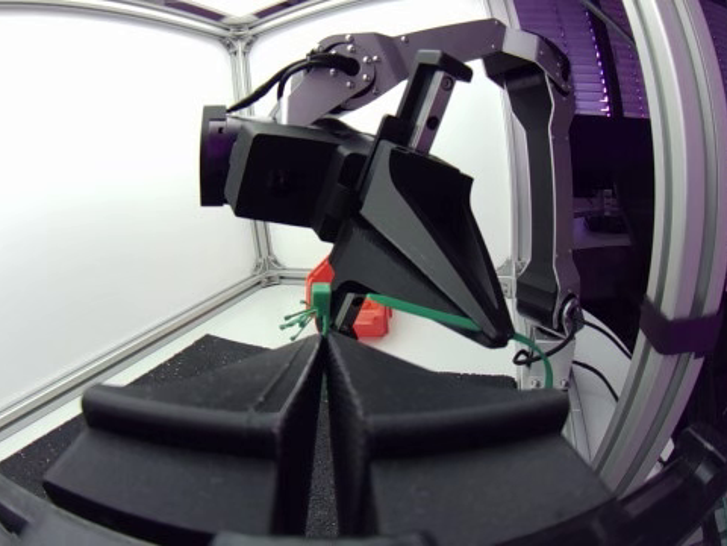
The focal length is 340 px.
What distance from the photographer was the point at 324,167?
159 millimetres

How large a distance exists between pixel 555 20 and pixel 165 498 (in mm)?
2895

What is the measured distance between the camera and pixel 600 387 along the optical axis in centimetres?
37.4

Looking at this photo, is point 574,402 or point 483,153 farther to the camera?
point 483,153

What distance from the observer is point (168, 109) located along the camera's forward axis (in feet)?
2.140

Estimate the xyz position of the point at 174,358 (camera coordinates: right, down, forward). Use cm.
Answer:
(-35.2, 17.0, 56.9)

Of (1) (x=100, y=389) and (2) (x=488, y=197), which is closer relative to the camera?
(1) (x=100, y=389)

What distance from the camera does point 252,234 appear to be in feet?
3.241

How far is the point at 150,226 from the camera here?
2.134ft

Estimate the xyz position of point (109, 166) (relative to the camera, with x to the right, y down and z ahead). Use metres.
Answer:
(-0.508, -0.210, 0.530)

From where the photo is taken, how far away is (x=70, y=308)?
1.540 feet

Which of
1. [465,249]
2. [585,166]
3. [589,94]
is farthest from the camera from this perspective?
[589,94]

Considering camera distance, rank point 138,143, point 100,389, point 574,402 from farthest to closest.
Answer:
1. point 138,143
2. point 574,402
3. point 100,389

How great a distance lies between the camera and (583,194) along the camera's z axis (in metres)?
1.558

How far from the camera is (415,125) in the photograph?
0.145 m

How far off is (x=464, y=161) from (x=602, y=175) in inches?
47.99

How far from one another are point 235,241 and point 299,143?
2.781 feet

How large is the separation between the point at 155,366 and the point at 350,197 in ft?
1.882

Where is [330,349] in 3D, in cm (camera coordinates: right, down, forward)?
(-0.9, 2.1, 9.2)

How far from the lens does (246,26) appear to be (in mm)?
769

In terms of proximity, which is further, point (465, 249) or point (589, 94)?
point (589, 94)

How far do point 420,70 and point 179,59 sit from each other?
0.831 meters

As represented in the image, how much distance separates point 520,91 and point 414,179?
32.8 cm
